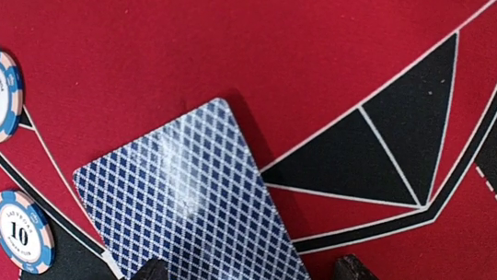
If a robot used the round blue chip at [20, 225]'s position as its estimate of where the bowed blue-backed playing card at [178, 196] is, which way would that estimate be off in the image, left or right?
Left
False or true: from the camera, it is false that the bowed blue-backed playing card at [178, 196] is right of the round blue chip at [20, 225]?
False
